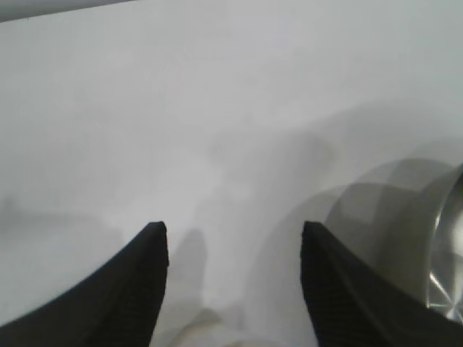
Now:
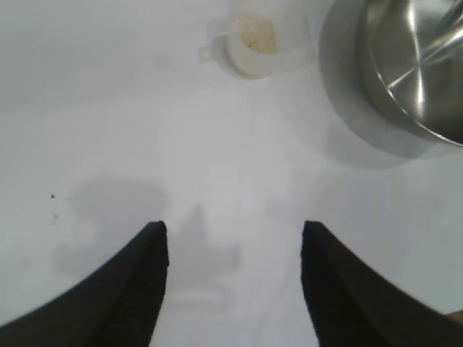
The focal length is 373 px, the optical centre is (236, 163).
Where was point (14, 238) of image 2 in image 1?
out of view
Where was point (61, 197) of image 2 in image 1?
out of view
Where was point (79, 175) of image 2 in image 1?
out of view
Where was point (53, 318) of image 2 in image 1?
on the gripper
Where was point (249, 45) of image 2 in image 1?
out of view
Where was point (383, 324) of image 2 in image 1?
on the gripper
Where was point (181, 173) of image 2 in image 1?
out of view
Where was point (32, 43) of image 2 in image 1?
out of view
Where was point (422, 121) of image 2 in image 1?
out of view
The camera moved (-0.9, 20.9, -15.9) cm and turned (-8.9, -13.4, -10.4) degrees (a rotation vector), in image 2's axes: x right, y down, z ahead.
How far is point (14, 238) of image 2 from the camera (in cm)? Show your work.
Match in image 1: out of view, so can't triangulate
Depth: about 34.4 cm
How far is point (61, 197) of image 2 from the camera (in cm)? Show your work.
Match in image 1: out of view, so can't triangulate
Depth: about 35.3 cm
